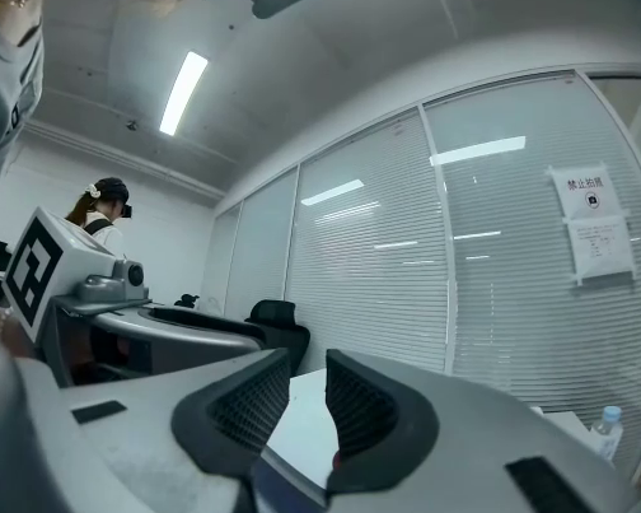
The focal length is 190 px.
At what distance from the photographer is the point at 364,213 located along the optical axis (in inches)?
42.66

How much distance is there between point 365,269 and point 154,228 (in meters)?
3.128

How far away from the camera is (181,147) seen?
2380 mm

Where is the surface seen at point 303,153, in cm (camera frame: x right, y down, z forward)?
(-15.1, -93.5, 160.9)

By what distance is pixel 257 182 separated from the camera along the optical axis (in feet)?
6.878

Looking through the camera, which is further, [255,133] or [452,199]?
[255,133]

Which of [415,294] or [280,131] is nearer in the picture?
[415,294]

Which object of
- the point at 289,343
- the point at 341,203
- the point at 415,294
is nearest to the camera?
the point at 415,294

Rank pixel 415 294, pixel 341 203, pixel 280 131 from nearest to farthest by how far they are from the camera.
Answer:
1. pixel 415 294
2. pixel 341 203
3. pixel 280 131

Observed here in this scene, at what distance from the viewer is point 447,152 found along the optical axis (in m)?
0.814

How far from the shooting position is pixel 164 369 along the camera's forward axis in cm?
7.7

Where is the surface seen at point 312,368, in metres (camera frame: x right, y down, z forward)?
(-0.046, 0.679, 1.073)

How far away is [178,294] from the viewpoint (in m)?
2.521

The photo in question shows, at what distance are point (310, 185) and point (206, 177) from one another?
8.059 ft

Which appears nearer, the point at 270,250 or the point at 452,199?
the point at 452,199

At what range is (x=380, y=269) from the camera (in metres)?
0.947

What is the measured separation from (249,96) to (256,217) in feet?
5.430

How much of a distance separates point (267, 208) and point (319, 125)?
931mm

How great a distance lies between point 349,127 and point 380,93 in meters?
0.374

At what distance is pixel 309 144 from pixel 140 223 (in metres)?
2.727

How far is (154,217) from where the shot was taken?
2.360 metres

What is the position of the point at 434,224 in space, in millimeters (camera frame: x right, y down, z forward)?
(525, -145, 811)

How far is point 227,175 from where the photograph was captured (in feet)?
10.000
